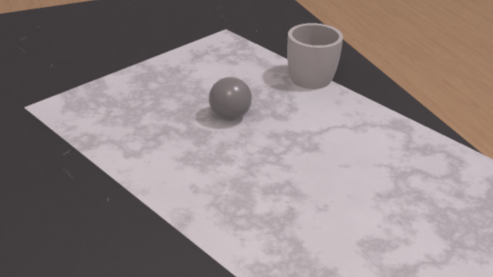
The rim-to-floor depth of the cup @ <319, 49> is 4.9 centimetres.
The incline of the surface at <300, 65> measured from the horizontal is 85 degrees.
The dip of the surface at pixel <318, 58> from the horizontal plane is 88 degrees.
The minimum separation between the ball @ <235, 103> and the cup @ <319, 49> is 7.1 centimetres.
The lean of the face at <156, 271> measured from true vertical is 90 degrees.
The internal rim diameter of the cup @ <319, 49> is 4.9 centimetres.
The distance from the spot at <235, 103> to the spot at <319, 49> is 11.4 centimetres.
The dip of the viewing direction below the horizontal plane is 34 degrees.
